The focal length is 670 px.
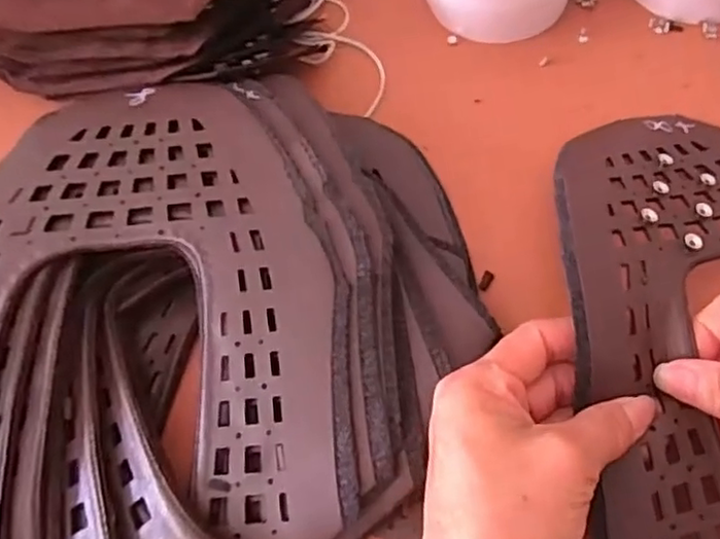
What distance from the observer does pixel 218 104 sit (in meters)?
0.339

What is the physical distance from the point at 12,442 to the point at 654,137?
0.313 meters

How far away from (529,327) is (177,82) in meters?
0.222

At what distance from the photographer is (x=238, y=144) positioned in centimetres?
32.2

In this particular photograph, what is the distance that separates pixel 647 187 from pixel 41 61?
1.076 ft

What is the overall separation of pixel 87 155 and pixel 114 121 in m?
0.022

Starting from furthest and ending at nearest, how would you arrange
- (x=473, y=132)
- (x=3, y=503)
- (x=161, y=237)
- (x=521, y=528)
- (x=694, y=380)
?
(x=473, y=132)
(x=161, y=237)
(x=3, y=503)
(x=694, y=380)
(x=521, y=528)

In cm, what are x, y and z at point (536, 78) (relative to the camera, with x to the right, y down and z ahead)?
(10.2, -11.0, 36.6)

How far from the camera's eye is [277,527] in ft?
0.864

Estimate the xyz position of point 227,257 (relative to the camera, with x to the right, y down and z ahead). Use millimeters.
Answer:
(-54, -6, 299)

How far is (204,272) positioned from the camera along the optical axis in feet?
0.984

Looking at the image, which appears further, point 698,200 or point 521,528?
point 698,200

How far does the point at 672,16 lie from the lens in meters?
0.367

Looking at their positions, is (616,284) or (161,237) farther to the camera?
(161,237)

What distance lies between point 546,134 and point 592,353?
149 millimetres

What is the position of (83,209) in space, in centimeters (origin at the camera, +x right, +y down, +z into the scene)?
(-12.0, -2.8, 32.5)

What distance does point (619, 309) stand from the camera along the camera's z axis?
25.5 cm

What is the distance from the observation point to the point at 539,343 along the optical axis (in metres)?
0.248

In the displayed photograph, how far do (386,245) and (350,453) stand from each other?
0.088 meters

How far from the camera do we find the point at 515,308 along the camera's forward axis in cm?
30.5

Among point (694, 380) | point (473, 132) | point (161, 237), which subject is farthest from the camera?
point (473, 132)

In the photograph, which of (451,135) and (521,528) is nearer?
(521,528)

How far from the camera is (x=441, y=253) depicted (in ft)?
1.034
